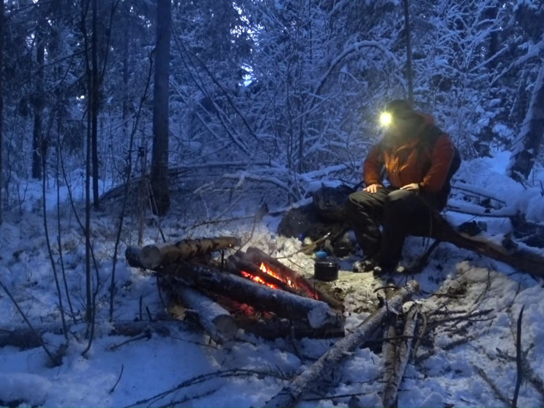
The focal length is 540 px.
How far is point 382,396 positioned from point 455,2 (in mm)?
10704

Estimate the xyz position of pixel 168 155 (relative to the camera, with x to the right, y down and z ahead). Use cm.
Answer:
(-189, -88, 979)

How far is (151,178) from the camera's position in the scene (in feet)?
29.1

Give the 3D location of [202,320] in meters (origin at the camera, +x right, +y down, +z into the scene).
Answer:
(-0.44, 0.73, 3.40)

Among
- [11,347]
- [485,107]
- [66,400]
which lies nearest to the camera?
[66,400]

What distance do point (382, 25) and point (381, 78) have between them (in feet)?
3.36

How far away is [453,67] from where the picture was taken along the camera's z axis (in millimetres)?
10894

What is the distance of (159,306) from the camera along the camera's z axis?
428cm

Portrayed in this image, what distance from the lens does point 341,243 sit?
20.5 feet

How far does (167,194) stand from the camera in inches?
352

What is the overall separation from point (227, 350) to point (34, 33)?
26.7ft

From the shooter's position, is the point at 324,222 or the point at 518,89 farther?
the point at 518,89

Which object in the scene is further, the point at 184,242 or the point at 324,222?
the point at 324,222

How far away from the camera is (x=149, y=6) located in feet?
32.6

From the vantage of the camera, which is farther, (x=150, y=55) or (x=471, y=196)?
(x=471, y=196)

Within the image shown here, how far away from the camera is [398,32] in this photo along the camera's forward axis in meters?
9.99

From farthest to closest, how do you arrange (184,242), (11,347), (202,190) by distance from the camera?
(202,190)
(184,242)
(11,347)

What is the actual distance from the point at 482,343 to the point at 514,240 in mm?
1402

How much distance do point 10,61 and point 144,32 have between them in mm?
2526

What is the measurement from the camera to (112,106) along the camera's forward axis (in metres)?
11.6

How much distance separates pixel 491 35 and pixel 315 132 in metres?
5.87

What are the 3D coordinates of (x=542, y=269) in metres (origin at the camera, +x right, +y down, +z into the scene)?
(2.06, 0.50, 4.09)

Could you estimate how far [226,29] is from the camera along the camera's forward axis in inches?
421
